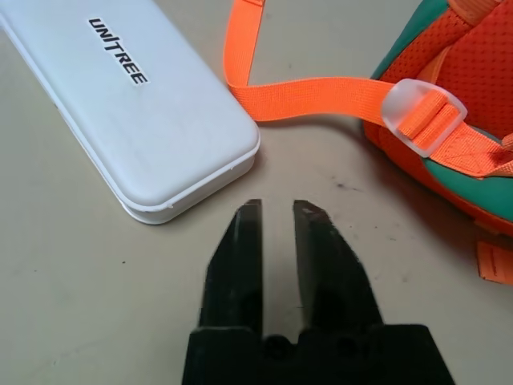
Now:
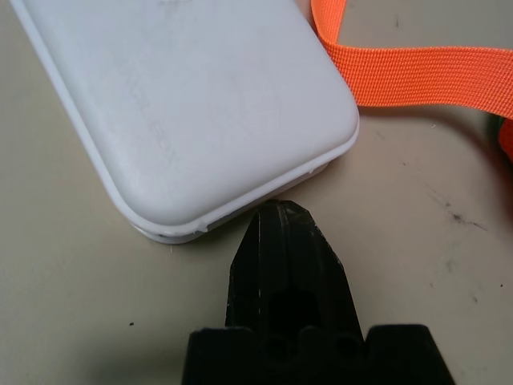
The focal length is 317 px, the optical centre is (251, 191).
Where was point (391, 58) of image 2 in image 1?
[281, 93]
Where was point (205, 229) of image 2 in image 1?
[171, 206]
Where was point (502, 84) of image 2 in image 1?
[355, 99]
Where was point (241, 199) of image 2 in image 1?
[191, 186]
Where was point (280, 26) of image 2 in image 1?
[205, 85]
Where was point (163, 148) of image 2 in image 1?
[142, 162]
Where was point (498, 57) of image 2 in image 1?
[346, 83]
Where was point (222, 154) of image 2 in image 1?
[176, 161]
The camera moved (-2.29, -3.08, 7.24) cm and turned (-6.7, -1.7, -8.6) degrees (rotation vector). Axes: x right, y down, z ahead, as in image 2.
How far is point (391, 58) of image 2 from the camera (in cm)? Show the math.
In image 1: (281, 93)
Lens distortion: small
Without the rotation = (281, 93) rotated by (6.7, 1.7, 8.6) degrees = (310, 57)
Disparity in x = 310 − 391 = -81 px
Pixels from centre = 310 − 251 = 59 px
Depth = (focal length × move right − pixels from centre × move ahead) ÷ disparity = (317 × (-2.29) − 59 × 7.24) ÷ (-81) = (-725.93 − 427.16) ÷ (-81) = -1153.09 ÷ (-81) = 14.2 cm
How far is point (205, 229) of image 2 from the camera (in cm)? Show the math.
In image 1: (171, 206)
Lens distortion: small
Without the rotation = (171, 206) rotated by (6.7, 1.7, 8.6) degrees = (182, 158)
Disparity in y = 158 − 229 = -71 px
Pixels from centre = 158 − 191 = -33 px
Depth = (focal length × move down − pixels from centre × move ahead) ÷ disparity = (317 × (-3.08) − (-33) × 7.24) ÷ (-71) = (-976.36 − (-238.92)) ÷ (-71) = -737.44 ÷ (-71) = 10.4 cm
